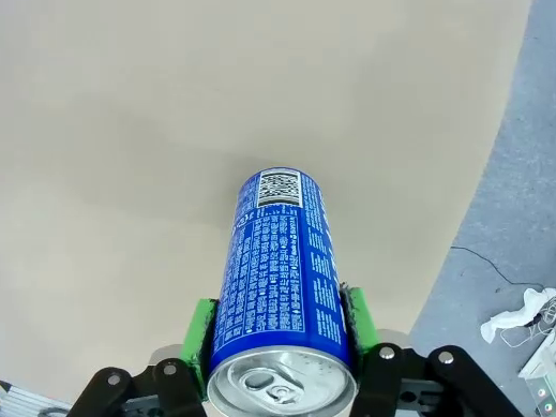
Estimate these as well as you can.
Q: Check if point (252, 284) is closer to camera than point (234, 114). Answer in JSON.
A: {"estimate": true}
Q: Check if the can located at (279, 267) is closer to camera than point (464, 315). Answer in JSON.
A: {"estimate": true}
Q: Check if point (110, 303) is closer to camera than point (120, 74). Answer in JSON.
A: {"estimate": false}
